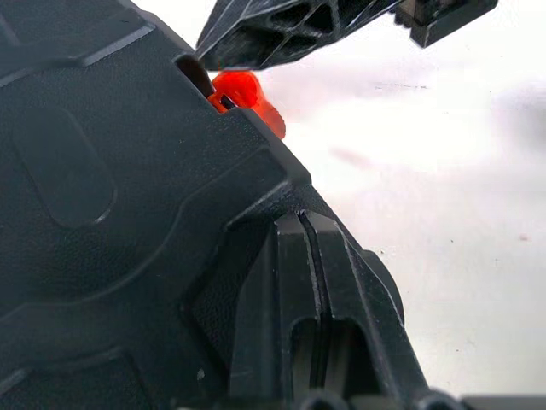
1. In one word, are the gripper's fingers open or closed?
Open
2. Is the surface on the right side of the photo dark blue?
No, that surface is white.
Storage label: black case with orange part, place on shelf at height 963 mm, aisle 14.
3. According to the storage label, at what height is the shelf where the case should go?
963 mm
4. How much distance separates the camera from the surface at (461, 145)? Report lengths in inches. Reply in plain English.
Depth: 6.8 inches.
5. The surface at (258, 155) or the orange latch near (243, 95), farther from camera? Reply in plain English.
That would be the orange latch near (243, 95).
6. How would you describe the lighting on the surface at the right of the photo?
Very bright, partly washed out
